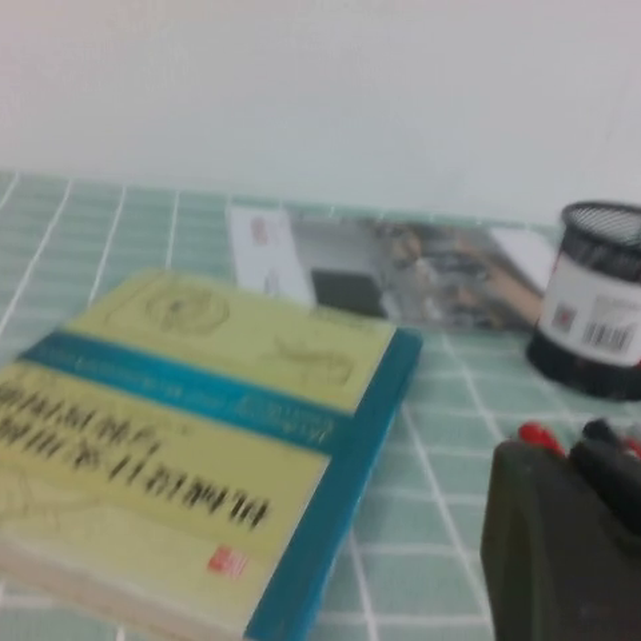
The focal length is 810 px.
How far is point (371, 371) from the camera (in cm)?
42.9
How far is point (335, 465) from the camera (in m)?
0.351
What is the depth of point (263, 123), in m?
0.726
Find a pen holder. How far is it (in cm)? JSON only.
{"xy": [609, 301], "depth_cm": 44.2}
